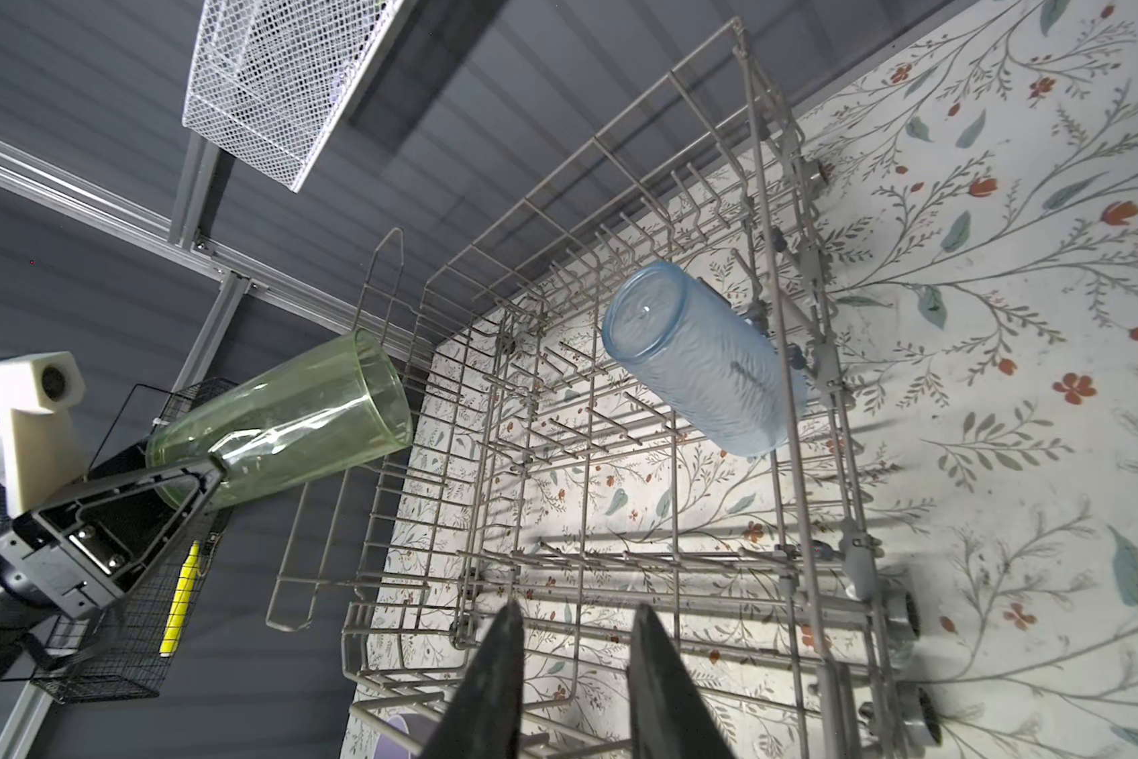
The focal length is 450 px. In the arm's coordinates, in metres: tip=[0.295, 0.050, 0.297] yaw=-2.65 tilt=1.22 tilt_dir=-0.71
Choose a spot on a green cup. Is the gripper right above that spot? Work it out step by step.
Green cup: at (319, 415)
Spot straight below the gripper: (876, 662)
Offset right in the picture ≈ -0.199 m
Offset up in the picture ≈ 0.120 m
Picture right, in the arm's axes = (cos(yaw), sin(yaw)) = (cos(-2.65), sin(-2.65)) = (-0.882, -0.472)
Picture up, in the arm's axes = (-sin(yaw), cos(yaw)) = (0.472, -0.882)
Move = offset right × picture right + offset up × picture up = -0.199 × (-0.882, -0.472) + 0.120 × (0.472, -0.882) = (0.232, -0.012) m
New position = tip + move = (0.295, 0.050) + (0.232, -0.012) = (0.527, 0.038) m
Distance to move = √(0.232² + (-0.012)²) = 0.232 m
Lined up (within 0.02 m)? 0.232 ≥ 0.02, so no
